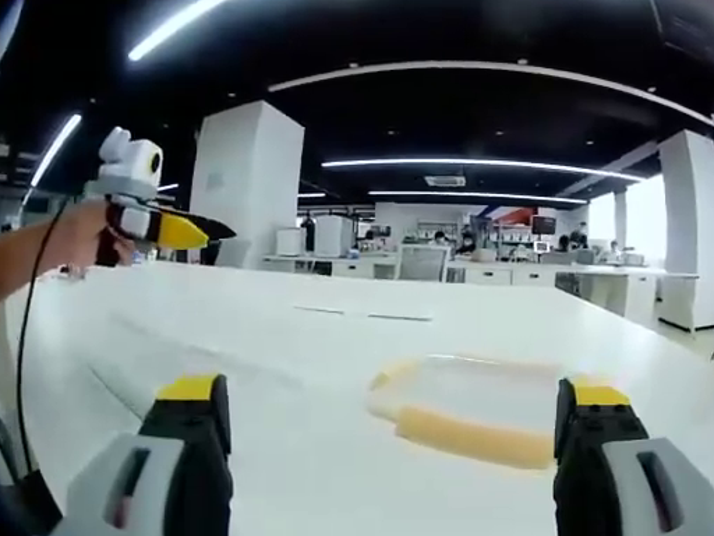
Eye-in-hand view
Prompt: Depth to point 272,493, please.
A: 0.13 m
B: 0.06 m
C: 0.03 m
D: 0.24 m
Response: A

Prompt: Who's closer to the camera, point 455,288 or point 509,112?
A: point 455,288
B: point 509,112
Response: A

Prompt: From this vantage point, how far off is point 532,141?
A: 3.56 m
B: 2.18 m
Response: A

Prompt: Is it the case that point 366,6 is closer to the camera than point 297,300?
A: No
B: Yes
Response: A

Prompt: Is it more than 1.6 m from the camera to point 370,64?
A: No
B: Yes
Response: B

